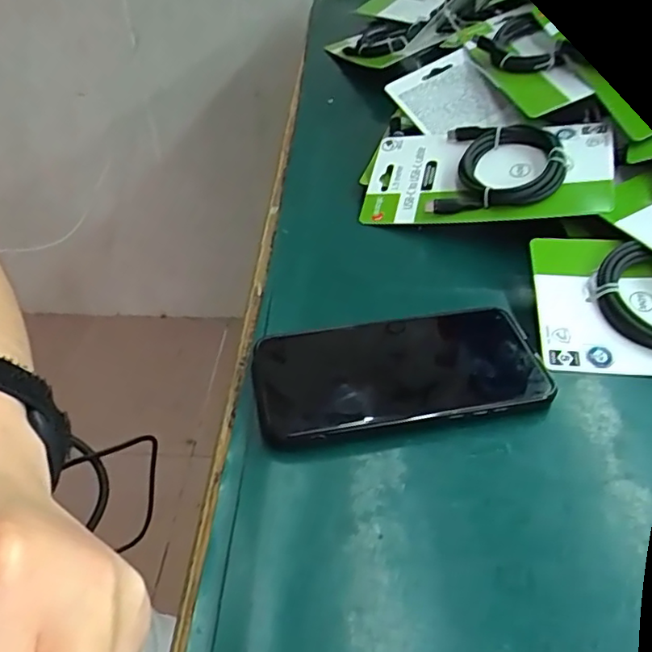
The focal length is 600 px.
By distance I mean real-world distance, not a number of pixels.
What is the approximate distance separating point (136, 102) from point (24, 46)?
0.258m

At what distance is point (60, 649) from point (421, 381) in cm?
24.5

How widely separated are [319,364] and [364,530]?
0.104 m

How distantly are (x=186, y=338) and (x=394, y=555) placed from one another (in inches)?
53.08

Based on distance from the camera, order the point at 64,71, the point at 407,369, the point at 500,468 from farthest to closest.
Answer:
the point at 64,71 → the point at 407,369 → the point at 500,468

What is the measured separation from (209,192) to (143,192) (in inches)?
6.56

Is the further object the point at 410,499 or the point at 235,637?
the point at 410,499

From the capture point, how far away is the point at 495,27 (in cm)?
58.7

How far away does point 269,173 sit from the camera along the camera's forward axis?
126.9 centimetres

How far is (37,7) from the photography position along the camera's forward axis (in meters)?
1.237

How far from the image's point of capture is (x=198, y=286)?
150.4 centimetres

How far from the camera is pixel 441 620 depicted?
24.8cm

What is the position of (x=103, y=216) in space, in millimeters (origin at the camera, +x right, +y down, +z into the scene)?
(-535, -263, 1449)

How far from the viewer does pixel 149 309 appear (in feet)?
5.085

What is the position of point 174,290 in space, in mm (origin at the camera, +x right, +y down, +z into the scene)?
(-382, -89, 1521)

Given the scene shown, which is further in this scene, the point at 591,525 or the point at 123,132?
the point at 123,132

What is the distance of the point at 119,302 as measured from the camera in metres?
1.558

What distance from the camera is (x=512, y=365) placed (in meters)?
0.341

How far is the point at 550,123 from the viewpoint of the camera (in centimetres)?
48.7

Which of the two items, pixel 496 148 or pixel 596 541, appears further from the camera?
pixel 496 148

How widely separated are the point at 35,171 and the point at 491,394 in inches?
54.54

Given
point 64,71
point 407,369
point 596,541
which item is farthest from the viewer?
point 64,71

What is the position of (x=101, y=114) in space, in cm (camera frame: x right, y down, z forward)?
(-49.4, -46.4, 132.3)
